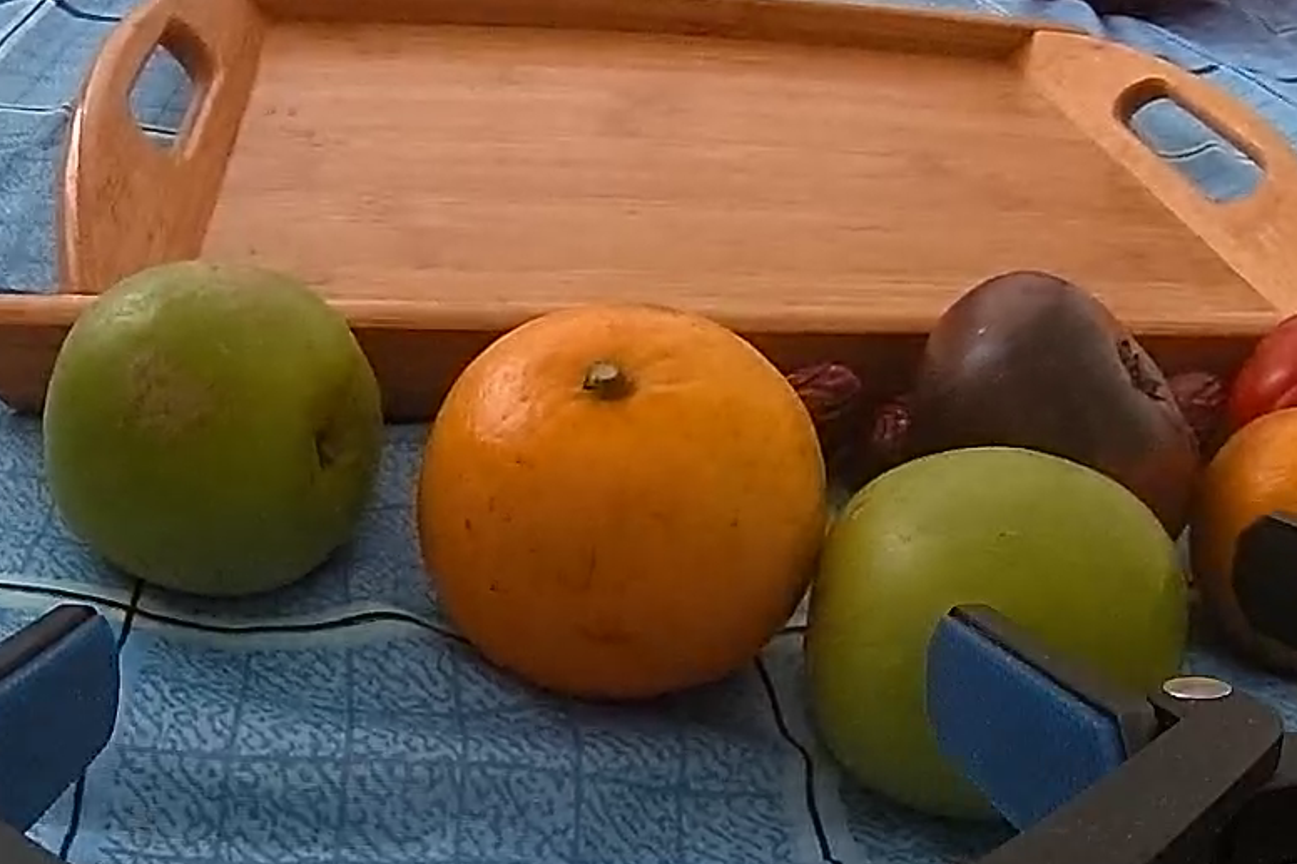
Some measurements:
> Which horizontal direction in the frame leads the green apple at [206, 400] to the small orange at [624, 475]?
Right.
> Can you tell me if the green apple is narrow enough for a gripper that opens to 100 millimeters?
Yes.
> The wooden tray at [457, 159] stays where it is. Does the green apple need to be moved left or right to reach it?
Right.
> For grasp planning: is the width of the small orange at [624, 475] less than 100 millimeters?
Yes.
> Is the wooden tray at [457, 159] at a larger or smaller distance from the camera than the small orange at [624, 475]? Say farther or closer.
Farther.
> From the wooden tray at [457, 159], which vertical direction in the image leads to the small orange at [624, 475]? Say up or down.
Down.
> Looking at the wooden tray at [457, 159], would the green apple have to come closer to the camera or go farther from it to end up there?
Farther.
